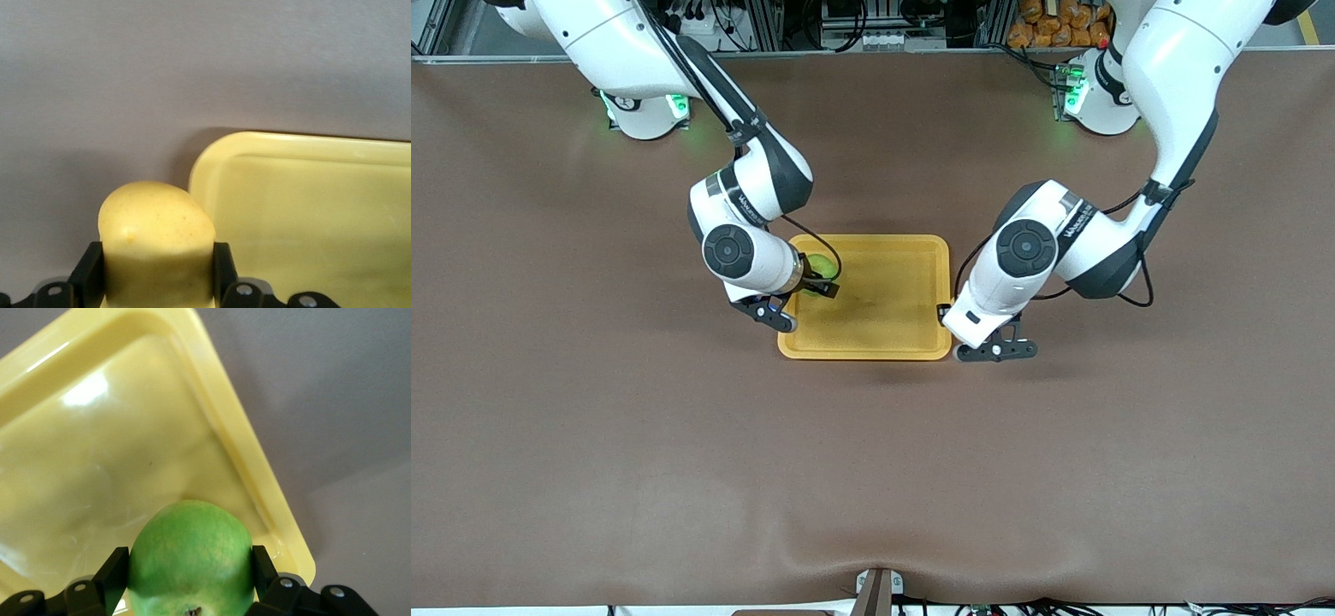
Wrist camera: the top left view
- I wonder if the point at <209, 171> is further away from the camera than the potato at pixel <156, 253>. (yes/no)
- yes
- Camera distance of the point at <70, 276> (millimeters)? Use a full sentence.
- The distance between the lens and the point at <70, 276> is 126 millimeters.
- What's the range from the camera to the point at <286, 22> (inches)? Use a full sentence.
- Seen from the camera, the point at <286, 22> lies at a depth of 9.1 inches.
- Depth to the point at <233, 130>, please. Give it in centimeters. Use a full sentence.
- The camera sees the point at <233, 130> at a depth of 24.8 centimeters.
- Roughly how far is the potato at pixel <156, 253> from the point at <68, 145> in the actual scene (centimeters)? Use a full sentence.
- The actual distance between the potato at pixel <156, 253> and the point at <68, 145> is close to 13.9 centimeters.
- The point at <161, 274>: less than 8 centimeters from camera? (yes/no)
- no
